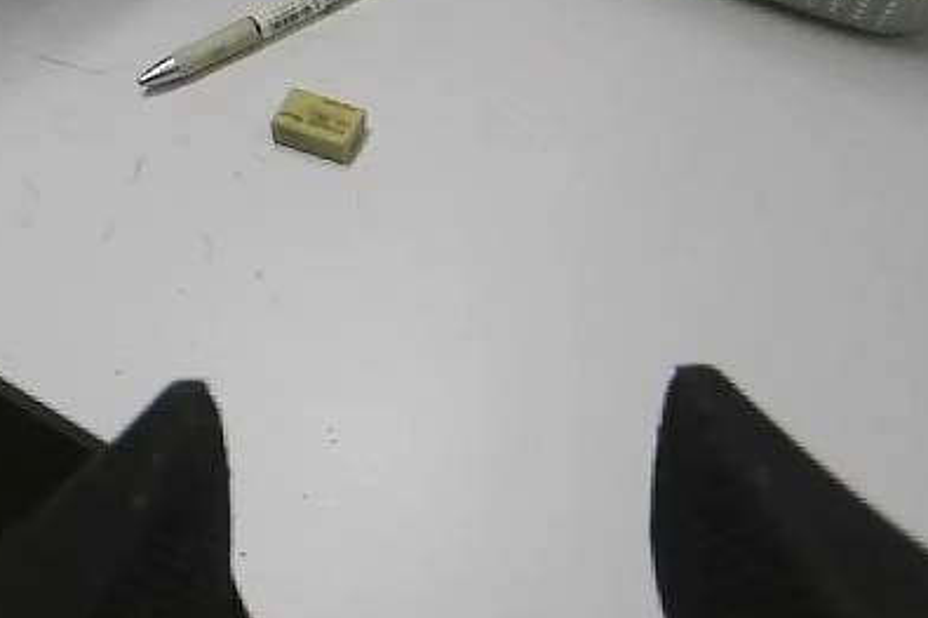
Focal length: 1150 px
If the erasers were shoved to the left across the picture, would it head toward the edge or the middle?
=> the edge
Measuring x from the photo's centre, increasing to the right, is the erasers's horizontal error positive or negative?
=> negative
